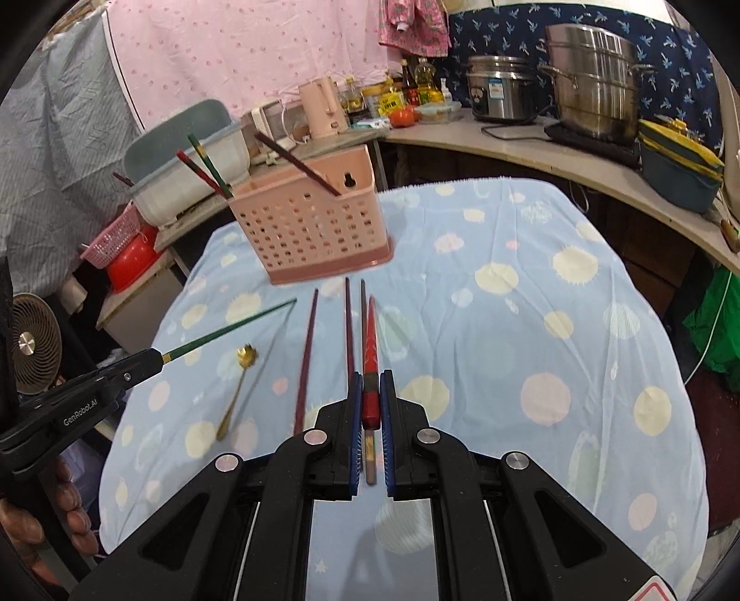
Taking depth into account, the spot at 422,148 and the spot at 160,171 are 84 centimetres apart.
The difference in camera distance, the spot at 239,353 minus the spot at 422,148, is -57 centimetres.
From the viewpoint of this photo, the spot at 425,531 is 15 centimetres away.
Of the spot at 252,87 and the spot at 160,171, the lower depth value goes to the spot at 160,171.
